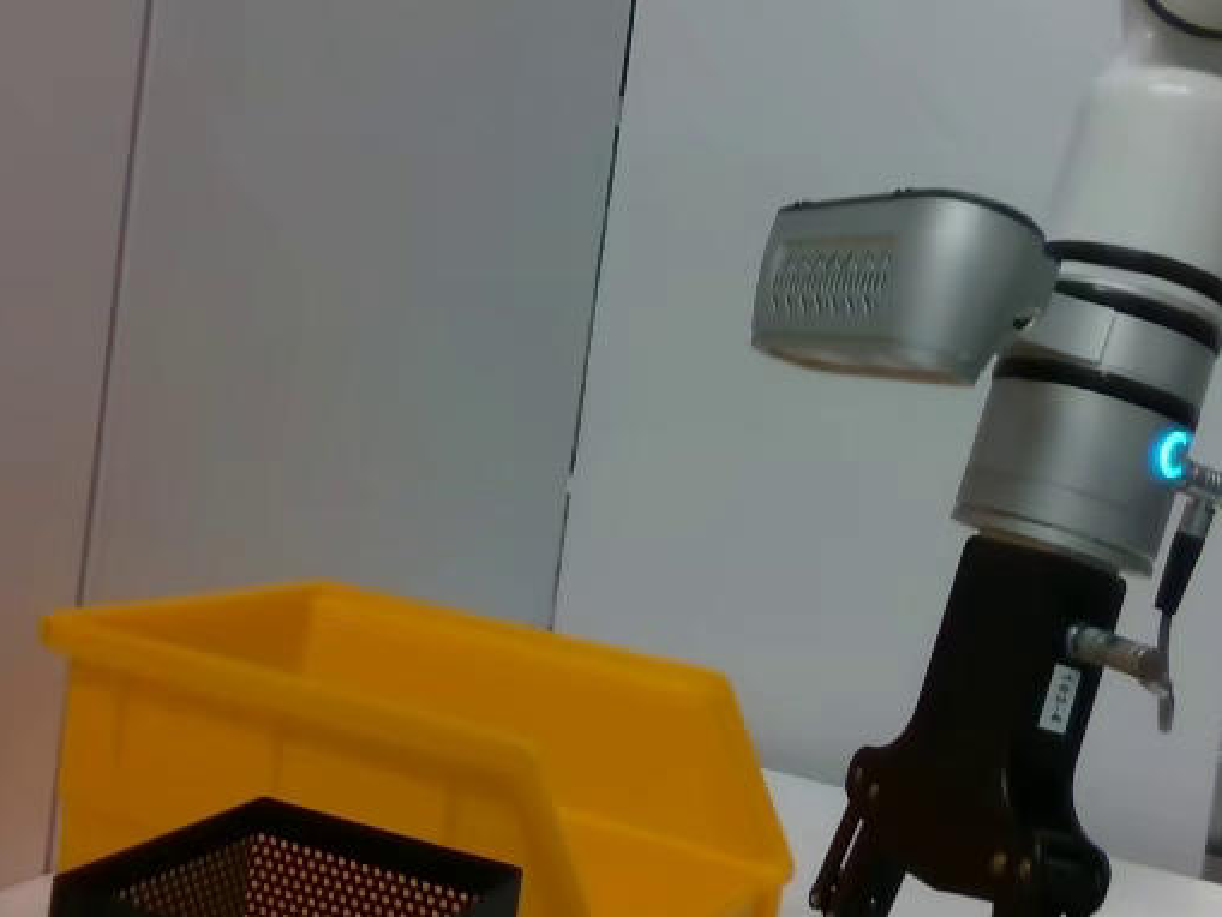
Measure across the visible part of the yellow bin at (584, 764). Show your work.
True size ≈ 24.1 cm
Edges: (67, 705), (789, 876)
Size in pixels = √((789 − 67)² + (876 − 705)²) = 742 px
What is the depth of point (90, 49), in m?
0.527
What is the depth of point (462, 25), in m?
0.746
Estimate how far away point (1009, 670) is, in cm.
39.4
